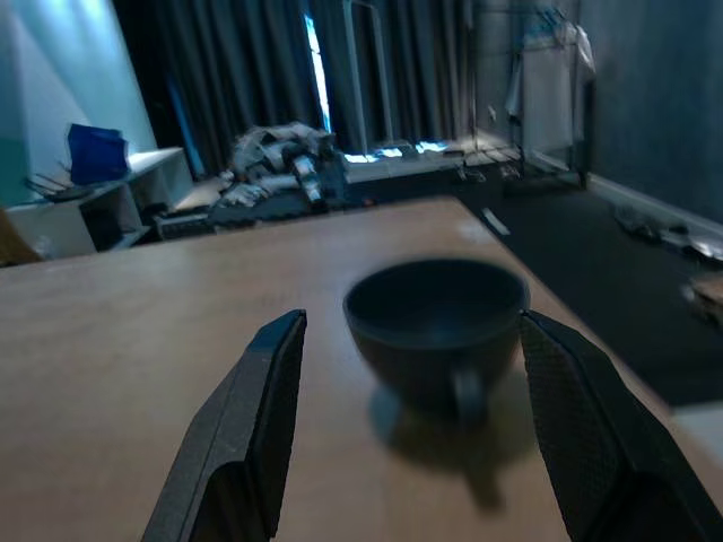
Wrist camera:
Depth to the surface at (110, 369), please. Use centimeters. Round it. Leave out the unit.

31

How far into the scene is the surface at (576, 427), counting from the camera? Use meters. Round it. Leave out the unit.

0.08

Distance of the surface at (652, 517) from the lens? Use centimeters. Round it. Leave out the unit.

6

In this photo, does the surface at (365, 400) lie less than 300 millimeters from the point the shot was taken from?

yes

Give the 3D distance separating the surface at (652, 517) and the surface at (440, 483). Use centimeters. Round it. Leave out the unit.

14

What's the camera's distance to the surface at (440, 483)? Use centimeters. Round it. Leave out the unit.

19

